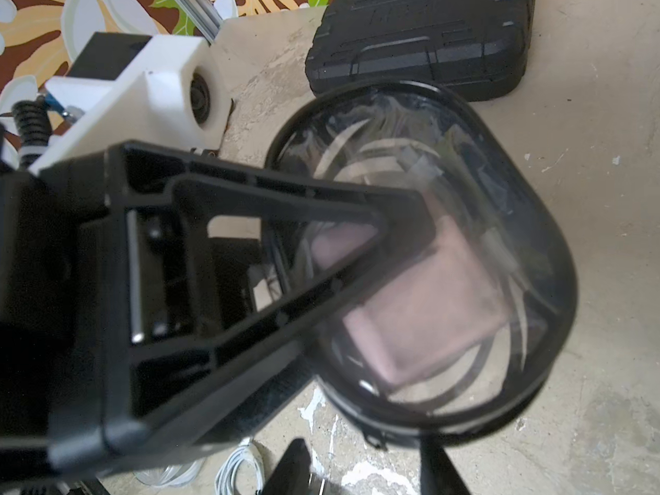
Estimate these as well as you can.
Query: Estimate how far the case at column 438, row 22 sits to the left or right of the gripper tips. I need it in millimeters. Reply in plain English.
Result: Should be 74 mm right.
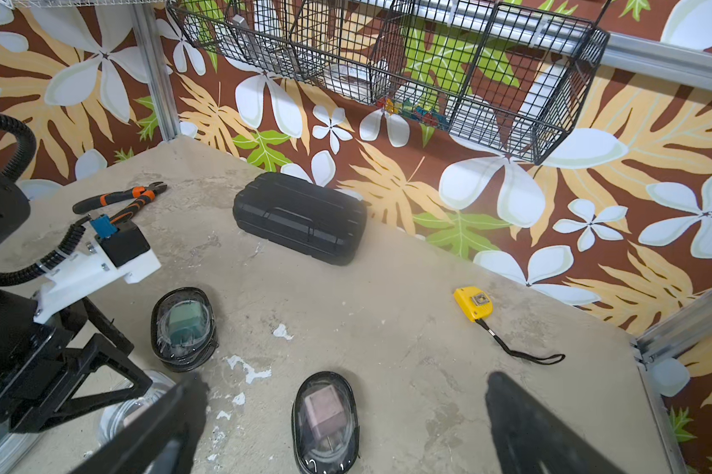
Query: Estimate how far the case at column 293, row 212 sits to the left or right of the gripper tips. I need it in millimeters. Reply in plain English.
Result: Should be 97 mm left.
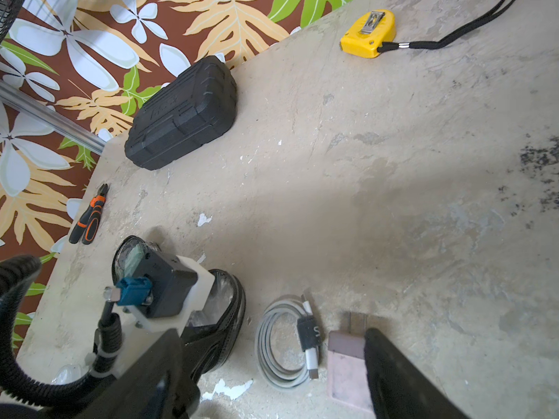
Query: Estimate how far the case at column 189, row 113 sits to the left or right of the gripper tips. I need it in millimeters. Reply in plain English.
Result: Should be 137 mm left.
